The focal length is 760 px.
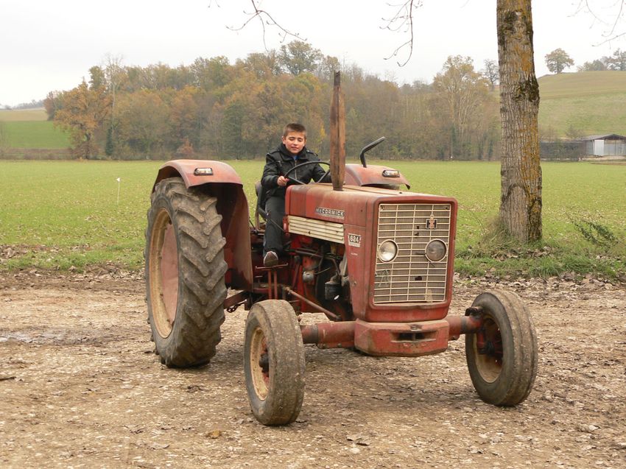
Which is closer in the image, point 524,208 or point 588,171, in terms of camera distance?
point 524,208

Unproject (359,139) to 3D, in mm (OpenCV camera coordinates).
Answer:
(3832, -7786, 62469)

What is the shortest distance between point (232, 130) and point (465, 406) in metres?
60.8

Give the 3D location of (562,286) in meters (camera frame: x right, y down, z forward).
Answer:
(3.08, 0.64, 9.42)

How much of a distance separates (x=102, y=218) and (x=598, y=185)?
2850 cm

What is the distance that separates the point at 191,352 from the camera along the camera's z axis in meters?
5.57

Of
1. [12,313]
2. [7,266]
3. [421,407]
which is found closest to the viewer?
[421,407]

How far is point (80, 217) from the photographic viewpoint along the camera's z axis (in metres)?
19.9

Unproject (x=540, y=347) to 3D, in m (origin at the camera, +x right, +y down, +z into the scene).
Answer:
(1.96, 0.98, 6.56)

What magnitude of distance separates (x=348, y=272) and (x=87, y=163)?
6950 centimetres

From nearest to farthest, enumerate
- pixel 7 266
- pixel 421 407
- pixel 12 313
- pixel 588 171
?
pixel 421 407
pixel 12 313
pixel 7 266
pixel 588 171

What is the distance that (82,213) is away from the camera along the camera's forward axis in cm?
2127

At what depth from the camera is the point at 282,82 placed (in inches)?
2244

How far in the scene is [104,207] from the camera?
23.4m

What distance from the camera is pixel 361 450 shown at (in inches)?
160

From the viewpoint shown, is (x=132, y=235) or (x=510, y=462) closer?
(x=510, y=462)

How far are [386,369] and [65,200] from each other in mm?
22670

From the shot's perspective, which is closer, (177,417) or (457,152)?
(177,417)

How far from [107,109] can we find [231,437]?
7982 centimetres

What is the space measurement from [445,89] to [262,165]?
109ft

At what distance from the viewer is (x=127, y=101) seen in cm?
7900

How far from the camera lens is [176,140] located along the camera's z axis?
76.1m

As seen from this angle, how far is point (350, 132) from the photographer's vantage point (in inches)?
2458
